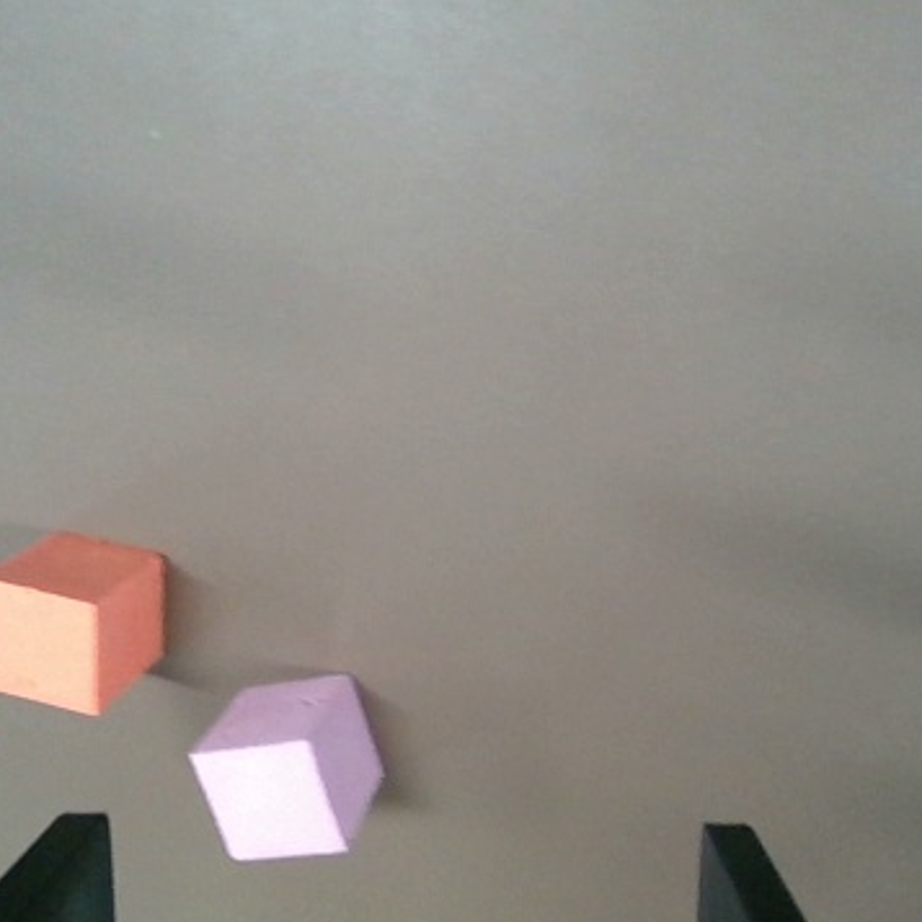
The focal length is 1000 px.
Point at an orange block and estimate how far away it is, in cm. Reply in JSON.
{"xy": [68, 613], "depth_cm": 45.0}
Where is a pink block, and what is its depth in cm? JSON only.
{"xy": [287, 768], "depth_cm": 45.0}
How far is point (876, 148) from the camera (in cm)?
37.4
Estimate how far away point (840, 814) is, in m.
0.47
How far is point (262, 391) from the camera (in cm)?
45.9
